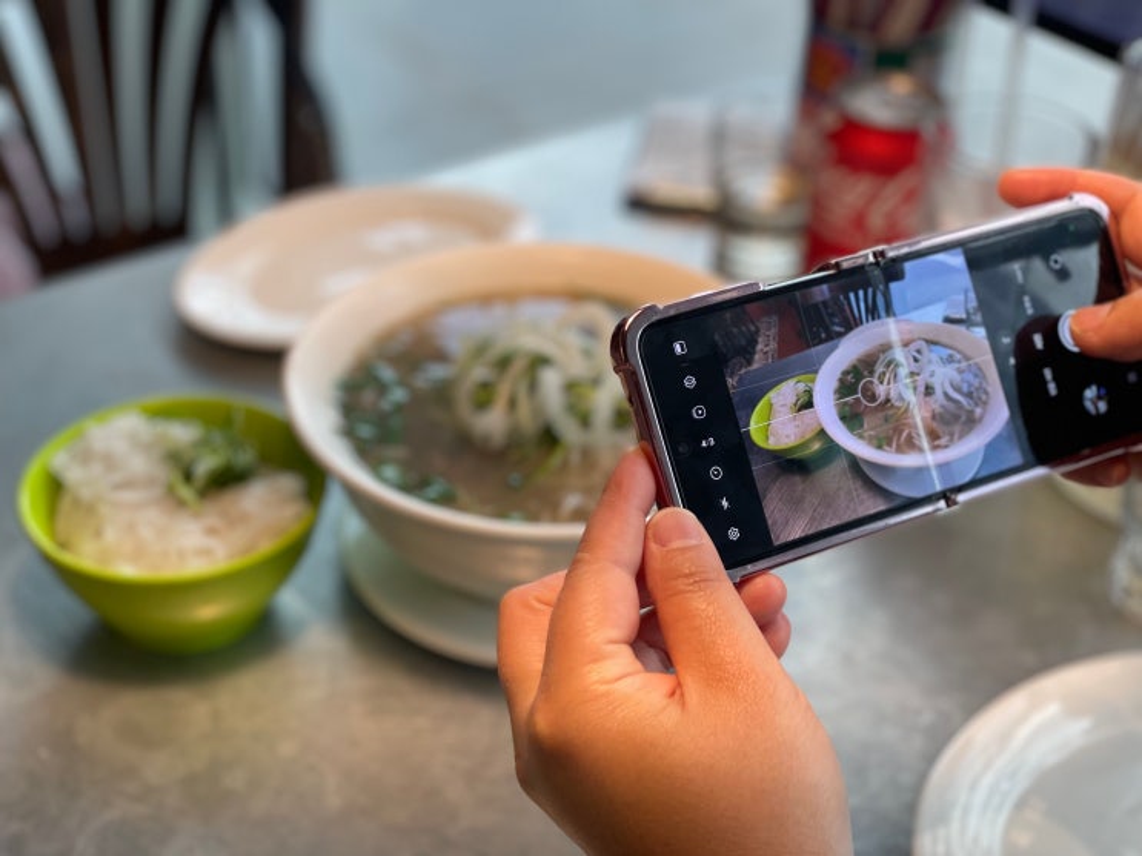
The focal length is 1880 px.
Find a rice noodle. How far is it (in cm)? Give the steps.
Position in the image: (149, 514)
Edges: (54, 474), (300, 520)
Span in the image = √((300 - 54)² + (520 - 474)²) = 250 px
True span ≈ 11.4 cm
Distance = focal length × true span / span in the image = 1880 × 11.4 / 250 = 85.7 cm
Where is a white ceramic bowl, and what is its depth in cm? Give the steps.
Position in the image: (406, 301)
Edges: (378, 532), (538, 243)
Span in the image = √((538 - 378)² + (532 - 243)²) = 330 px
True span ≈ 16.0 cm
Distance = focal length × true span / span in the image = 1880 × 16.0 / 330 = 91.2 cm
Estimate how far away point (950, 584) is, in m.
0.911
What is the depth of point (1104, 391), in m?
0.764
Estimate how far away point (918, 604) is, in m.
0.903
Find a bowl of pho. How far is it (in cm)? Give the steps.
Position in the image: (477, 403)
Edges: (357, 514), (643, 255)
Span in the image = √((643 - 357)² + (514 - 255)²) = 386 px
True span ≈ 18.5 cm
Distance = focal length × true span / span in the image = 1880 × 18.5 / 386 = 90.1 cm
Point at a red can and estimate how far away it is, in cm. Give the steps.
Position in the image: (875, 166)
Edges: (838, 257), (912, 74)
Span in the image = √((912 - 838)² + (257 - 74)²) = 197 px
True span ≈ 10.7 cm
Distance = focal length × true span / span in the image = 1880 × 10.7 / 197 = 102.1 cm
